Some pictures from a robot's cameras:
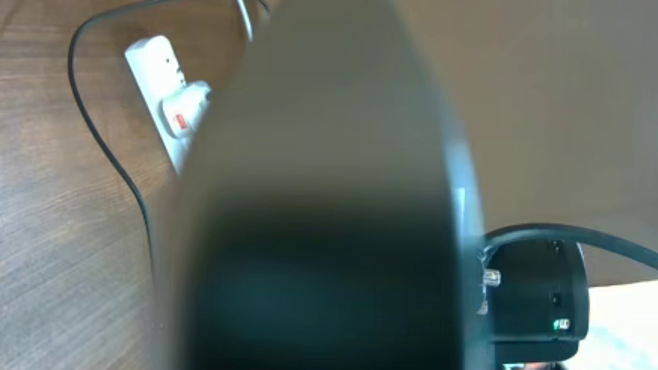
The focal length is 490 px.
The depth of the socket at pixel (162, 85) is 20.3 inches.
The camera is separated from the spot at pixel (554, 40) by 29.4 inches.
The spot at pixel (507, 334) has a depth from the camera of 9.4 inches.
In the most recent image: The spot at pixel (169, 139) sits 21.4 inches from the camera.
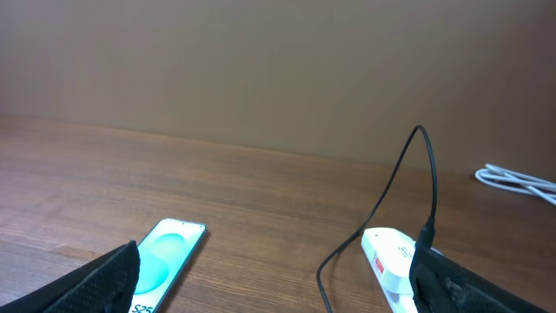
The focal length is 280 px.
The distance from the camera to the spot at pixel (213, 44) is 22.8 inches.
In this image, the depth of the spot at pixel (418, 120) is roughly 22.2 inches.
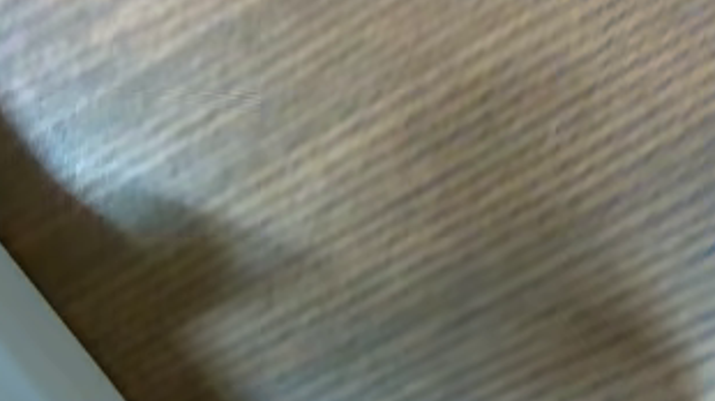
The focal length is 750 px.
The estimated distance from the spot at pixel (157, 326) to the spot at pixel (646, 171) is 3.0 inches.
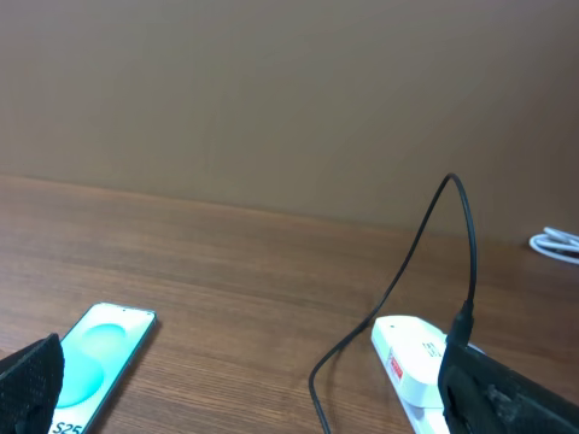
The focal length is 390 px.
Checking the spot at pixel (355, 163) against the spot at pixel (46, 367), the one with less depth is the spot at pixel (46, 367).
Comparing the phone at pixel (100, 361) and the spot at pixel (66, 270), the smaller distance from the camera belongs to the phone at pixel (100, 361).
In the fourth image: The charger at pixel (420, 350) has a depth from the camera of 11.6 inches.
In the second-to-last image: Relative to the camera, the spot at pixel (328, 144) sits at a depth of 4.3 inches.
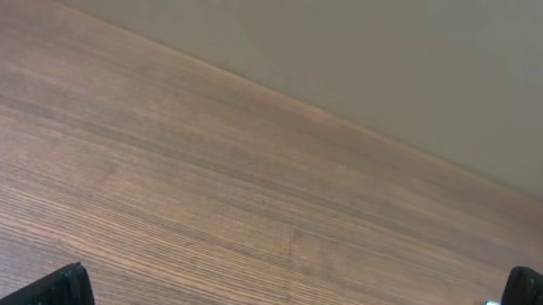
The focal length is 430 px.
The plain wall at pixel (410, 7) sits 21.5 inches from the camera.
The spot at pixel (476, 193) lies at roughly 23.9 inches from the camera.
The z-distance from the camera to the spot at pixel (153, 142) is 16.4 inches.
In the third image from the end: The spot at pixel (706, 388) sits 4.1 inches from the camera.
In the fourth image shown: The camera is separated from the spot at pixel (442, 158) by 23.0 inches.
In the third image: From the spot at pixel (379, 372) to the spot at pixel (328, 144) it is 1.4 inches.
